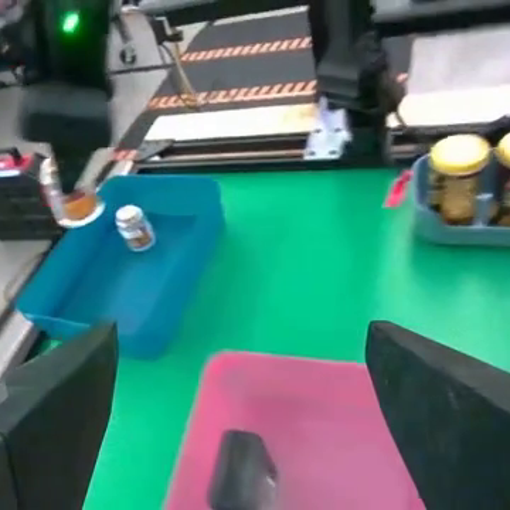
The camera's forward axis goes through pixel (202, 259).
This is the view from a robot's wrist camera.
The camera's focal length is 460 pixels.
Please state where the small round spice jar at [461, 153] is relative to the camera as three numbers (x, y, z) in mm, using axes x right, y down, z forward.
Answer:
(256, -105, 452)
